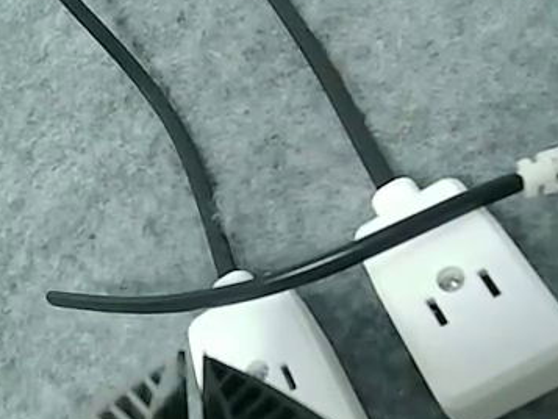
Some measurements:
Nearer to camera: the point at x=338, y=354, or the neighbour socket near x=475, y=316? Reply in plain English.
The neighbour socket near x=475, y=316, I think.
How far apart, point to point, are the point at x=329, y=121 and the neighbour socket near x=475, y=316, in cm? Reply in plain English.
About 7.8 cm.
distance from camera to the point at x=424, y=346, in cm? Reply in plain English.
The point at x=424, y=346 sits about 14.4 cm away.
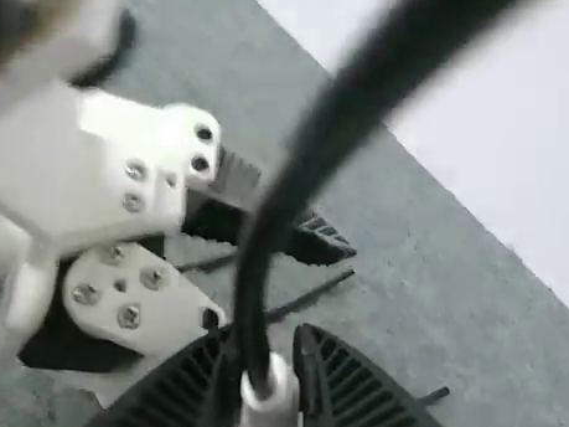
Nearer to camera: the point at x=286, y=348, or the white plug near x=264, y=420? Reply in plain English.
The white plug near x=264, y=420, I think.
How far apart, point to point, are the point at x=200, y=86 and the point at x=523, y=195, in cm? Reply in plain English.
About 30.2 cm.
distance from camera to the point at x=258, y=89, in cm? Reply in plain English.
The point at x=258, y=89 sits about 53.1 cm away.
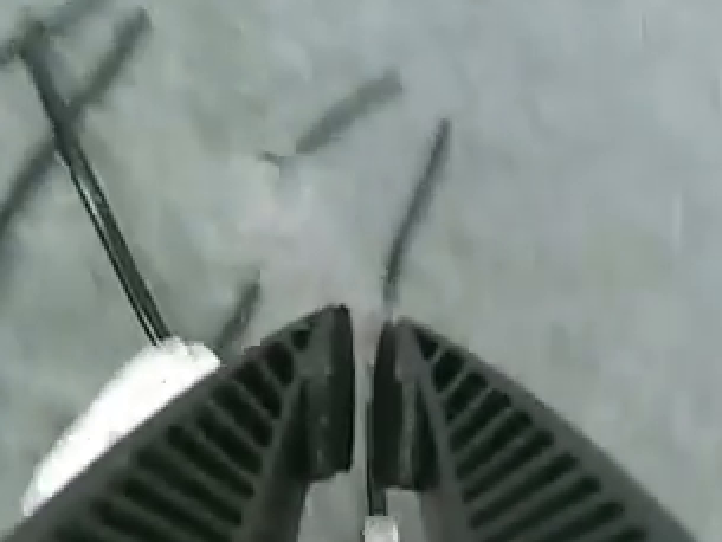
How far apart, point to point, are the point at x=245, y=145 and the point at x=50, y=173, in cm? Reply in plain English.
About 6.1 cm.
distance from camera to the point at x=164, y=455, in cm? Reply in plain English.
The point at x=164, y=455 sits about 10.3 cm away.
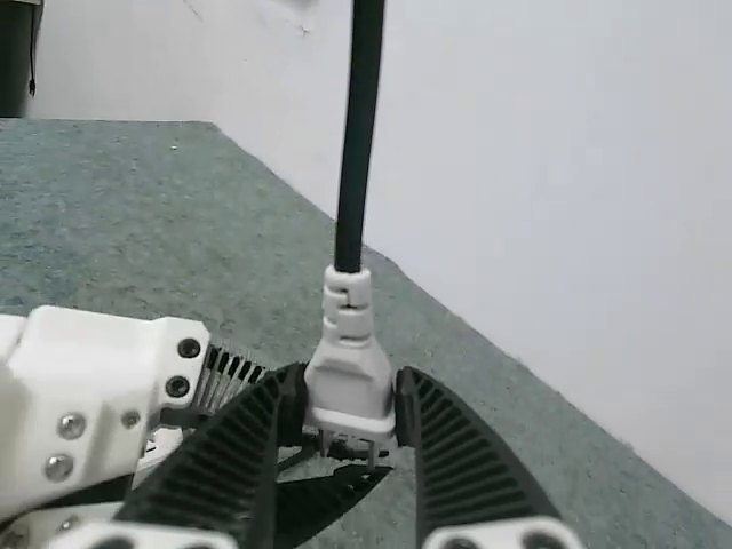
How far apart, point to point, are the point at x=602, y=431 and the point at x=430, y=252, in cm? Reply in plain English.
About 25.2 cm.
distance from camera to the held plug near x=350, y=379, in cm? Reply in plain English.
The held plug near x=350, y=379 sits about 10.9 cm away.
